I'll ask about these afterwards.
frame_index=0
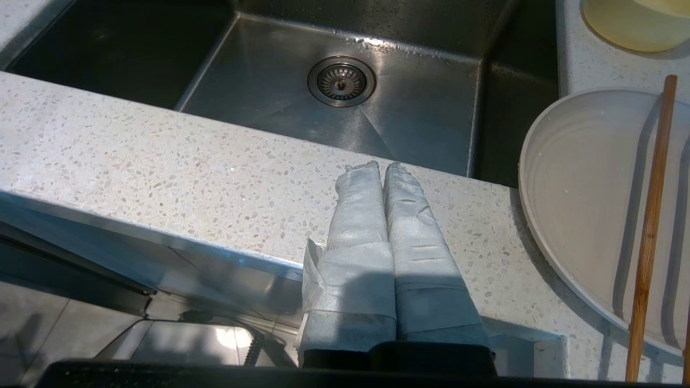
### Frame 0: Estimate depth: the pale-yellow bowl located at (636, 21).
31.2 centimeters.

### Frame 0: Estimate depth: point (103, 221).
24.0 centimeters.

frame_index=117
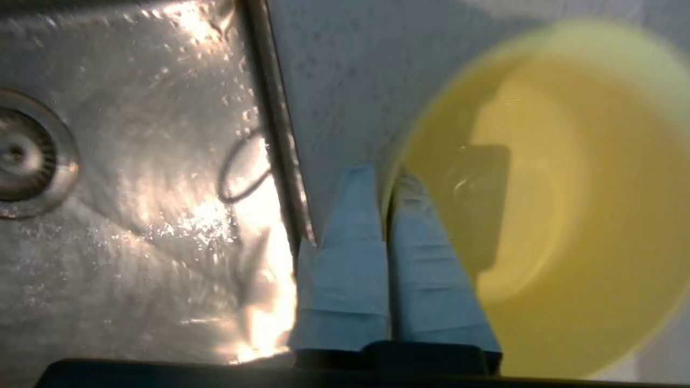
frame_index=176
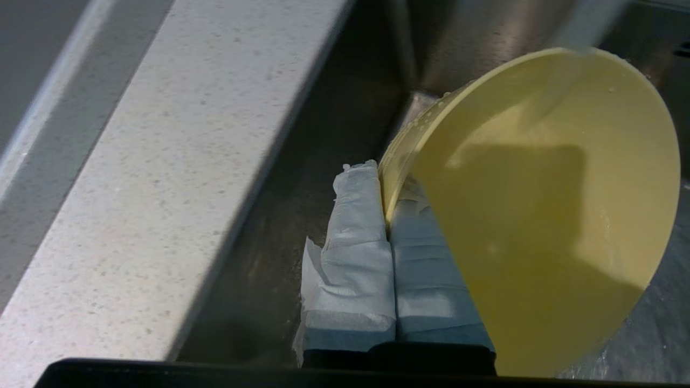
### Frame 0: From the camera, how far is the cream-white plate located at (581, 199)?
24.4 centimeters.

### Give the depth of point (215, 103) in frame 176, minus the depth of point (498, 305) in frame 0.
4.9 centimeters.

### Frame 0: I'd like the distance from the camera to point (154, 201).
24.0 centimeters.

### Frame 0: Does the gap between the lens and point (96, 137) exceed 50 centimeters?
No.

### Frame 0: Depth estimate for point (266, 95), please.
58.6 centimeters.

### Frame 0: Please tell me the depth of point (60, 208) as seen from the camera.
24.1 centimeters.

